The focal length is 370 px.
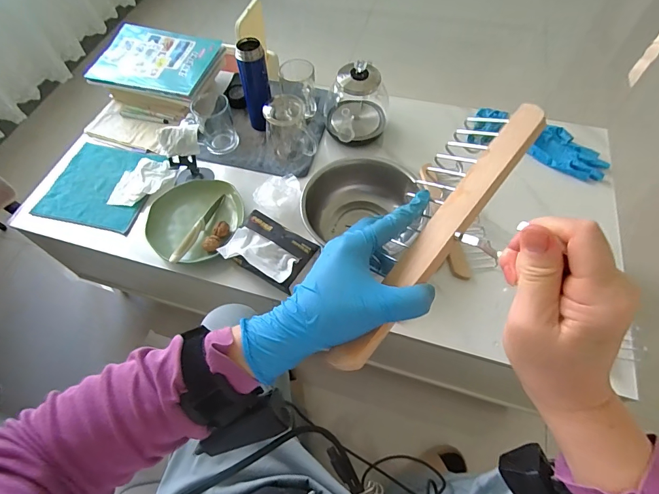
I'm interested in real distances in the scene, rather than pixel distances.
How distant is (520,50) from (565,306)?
211.4 centimetres

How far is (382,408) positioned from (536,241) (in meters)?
0.886

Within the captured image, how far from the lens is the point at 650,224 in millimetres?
2171

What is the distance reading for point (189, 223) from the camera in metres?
0.766

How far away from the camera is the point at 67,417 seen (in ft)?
0.814

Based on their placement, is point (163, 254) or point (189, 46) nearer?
point (163, 254)

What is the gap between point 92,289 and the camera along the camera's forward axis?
1224 mm

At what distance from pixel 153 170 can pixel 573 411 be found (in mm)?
882

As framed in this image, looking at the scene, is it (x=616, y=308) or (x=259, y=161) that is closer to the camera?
(x=616, y=308)

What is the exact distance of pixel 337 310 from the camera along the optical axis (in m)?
0.268

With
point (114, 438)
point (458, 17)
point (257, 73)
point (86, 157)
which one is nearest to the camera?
point (114, 438)

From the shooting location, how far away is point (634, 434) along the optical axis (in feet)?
0.736

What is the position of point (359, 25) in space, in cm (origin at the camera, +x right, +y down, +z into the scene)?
(14.9, -115.2, 195.4)

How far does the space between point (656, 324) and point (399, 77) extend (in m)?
1.899

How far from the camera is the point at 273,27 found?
212.7 cm

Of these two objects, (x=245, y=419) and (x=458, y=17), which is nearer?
(x=245, y=419)

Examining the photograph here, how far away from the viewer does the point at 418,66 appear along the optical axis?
6.459ft

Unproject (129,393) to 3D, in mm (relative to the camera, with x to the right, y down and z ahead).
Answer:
(-143, 104, 257)

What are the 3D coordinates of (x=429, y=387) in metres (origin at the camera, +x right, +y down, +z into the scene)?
(0.250, 0.355, 0.954)

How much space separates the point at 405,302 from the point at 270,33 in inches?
89.46

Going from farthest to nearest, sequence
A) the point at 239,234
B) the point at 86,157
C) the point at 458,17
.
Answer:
the point at 458,17
the point at 86,157
the point at 239,234

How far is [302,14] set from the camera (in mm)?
2067

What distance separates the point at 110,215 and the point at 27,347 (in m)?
0.719
